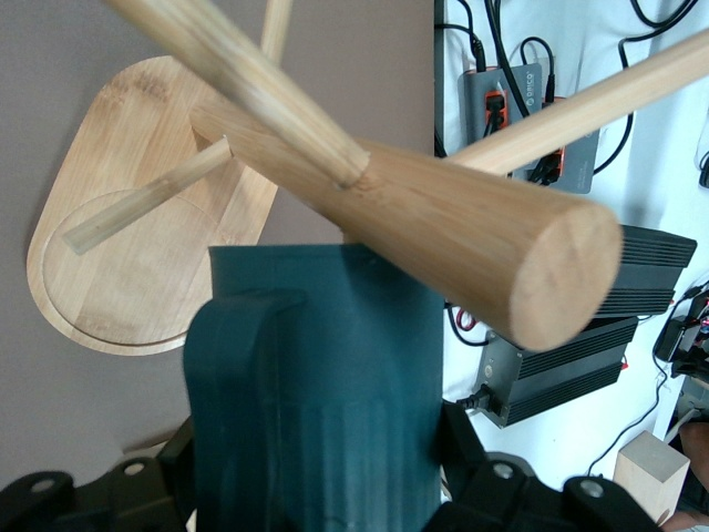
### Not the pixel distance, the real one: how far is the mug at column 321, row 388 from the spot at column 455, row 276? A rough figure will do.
The distance is about 5 centimetres.

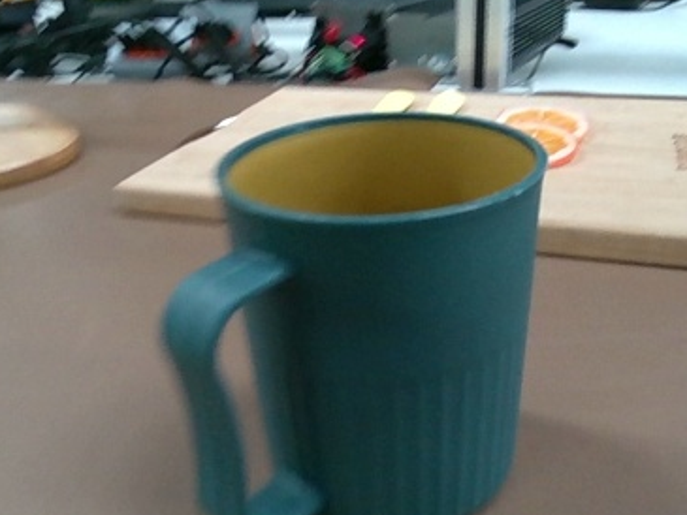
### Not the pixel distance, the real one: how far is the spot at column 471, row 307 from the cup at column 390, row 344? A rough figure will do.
The distance is about 2 centimetres.

